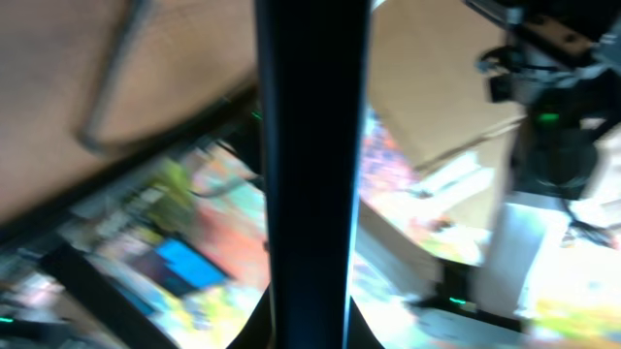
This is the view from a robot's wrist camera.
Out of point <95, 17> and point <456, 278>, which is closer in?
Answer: Point <95, 17>.
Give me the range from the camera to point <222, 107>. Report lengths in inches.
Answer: Approx. 14.0 in.
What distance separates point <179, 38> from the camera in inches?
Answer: Approx. 5.6 in.
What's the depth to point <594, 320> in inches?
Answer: Approx. 40.8 in.
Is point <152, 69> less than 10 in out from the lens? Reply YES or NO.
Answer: YES.
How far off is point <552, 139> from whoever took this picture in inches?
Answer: Approx. 10.3 in.
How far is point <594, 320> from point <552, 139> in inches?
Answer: Approx. 46.6 in.
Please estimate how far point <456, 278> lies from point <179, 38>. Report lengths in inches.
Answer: Approx. 16.7 in.
